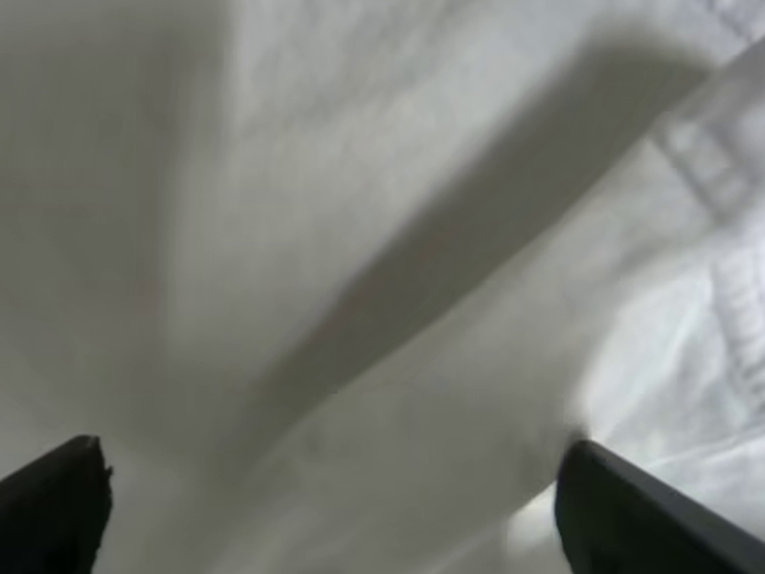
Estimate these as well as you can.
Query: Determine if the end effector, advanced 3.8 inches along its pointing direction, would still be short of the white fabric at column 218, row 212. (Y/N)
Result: N
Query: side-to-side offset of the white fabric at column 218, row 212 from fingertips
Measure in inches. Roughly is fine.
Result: 1 to the left
